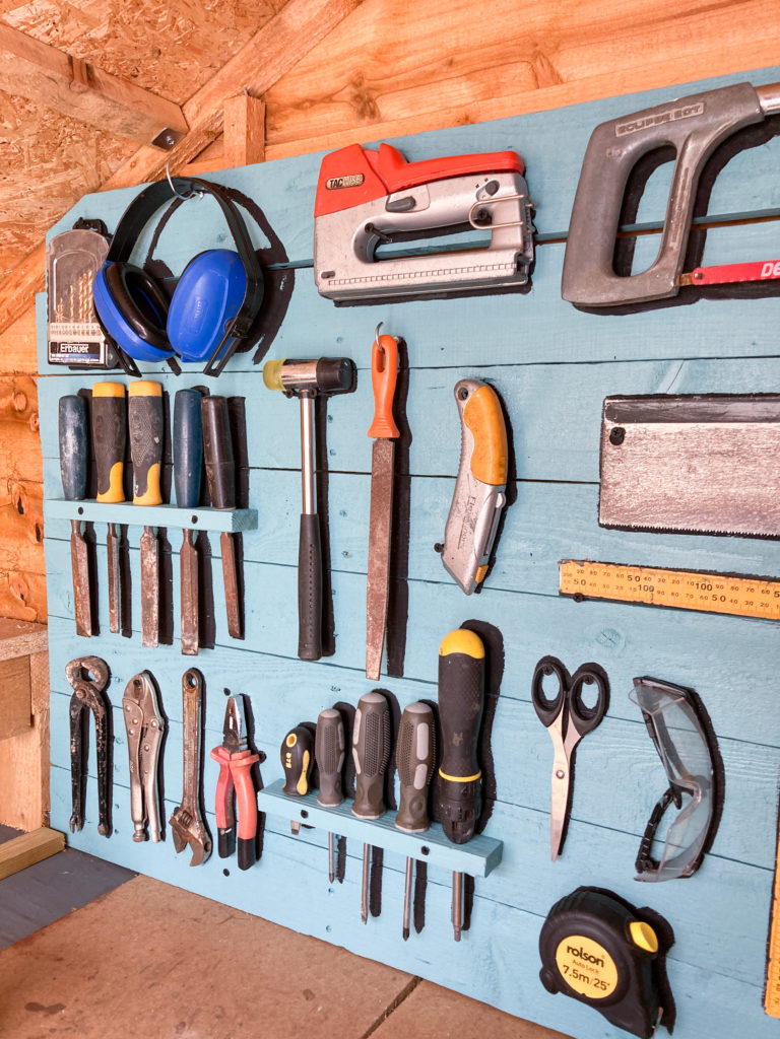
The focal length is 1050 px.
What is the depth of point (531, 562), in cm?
85.7
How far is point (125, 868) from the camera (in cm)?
111.8
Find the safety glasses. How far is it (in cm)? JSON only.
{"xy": [684, 777], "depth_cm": 80.2}
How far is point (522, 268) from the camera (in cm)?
82.0
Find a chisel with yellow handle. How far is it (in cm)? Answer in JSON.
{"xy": [147, 493], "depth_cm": 102.2}
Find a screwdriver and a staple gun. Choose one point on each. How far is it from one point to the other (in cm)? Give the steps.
Screwdriver: pixel (461, 743), depth ≈ 85.9 cm
Staple gun: pixel (418, 213), depth ≈ 84.4 cm
Gap across the image ≈ 43.2 cm
Depth gap = 85.9 − 84.4 = 1.5 cm
Distance = √(gap across the image² + depth gap²) = √(43.2² + 1.5²) = 43.2 cm
